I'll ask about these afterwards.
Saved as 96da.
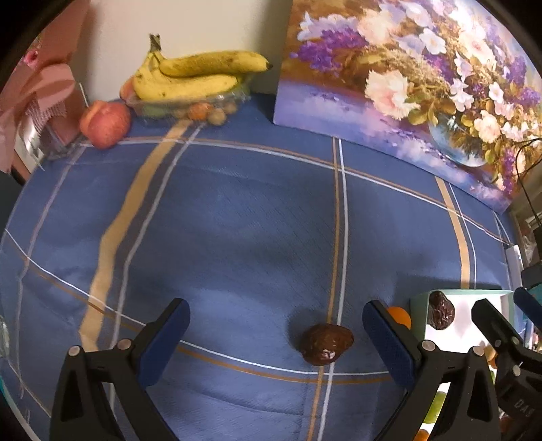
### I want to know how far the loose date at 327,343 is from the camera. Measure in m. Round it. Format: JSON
{"answer_m": 0.14}

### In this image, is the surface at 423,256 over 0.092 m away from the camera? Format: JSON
{"answer": true}

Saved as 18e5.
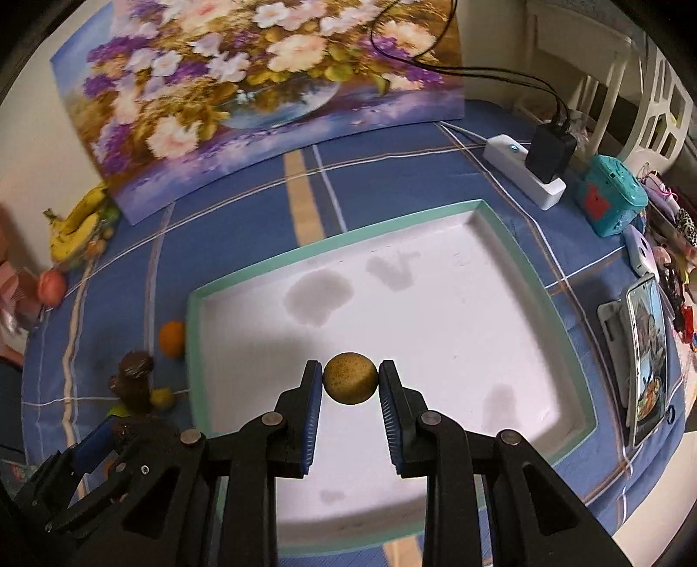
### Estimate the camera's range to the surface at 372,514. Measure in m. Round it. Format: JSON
{"answer_m": 0.15}

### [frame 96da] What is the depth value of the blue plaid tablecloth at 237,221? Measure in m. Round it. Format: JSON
{"answer_m": 0.20}

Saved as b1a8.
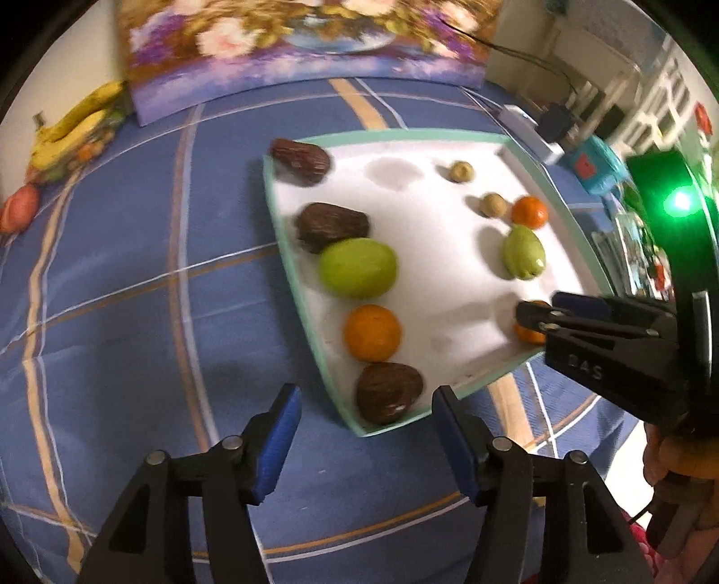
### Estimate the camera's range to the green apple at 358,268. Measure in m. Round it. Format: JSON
{"answer_m": 0.16}

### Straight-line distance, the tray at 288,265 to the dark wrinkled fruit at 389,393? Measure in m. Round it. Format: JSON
{"answer_m": 0.10}

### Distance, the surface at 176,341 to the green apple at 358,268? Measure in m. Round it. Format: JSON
{"answer_m": 0.14}

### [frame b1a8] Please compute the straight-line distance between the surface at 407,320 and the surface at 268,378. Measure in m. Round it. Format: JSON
{"answer_m": 0.10}

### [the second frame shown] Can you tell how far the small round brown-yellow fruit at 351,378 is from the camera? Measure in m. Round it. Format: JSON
{"answer_m": 0.11}

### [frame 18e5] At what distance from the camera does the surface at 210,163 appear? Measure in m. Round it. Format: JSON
{"answer_m": 0.31}

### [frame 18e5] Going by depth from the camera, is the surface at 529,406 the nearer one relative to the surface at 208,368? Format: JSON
{"answer": true}

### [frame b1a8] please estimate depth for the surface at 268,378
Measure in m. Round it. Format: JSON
{"answer_m": 0.17}

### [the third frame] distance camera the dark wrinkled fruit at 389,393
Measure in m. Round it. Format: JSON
{"answer_m": 0.15}

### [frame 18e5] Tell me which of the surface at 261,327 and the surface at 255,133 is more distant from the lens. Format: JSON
{"answer": "surface at 255,133"}

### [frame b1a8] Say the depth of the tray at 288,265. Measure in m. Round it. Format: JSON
{"answer_m": 0.16}

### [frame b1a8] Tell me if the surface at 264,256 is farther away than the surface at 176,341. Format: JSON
{"answer": true}

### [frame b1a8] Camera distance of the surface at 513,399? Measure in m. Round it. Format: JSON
{"answer_m": 0.18}

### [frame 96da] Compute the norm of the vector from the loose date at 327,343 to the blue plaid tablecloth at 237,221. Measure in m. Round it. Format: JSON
{"answer_m": 0.13}

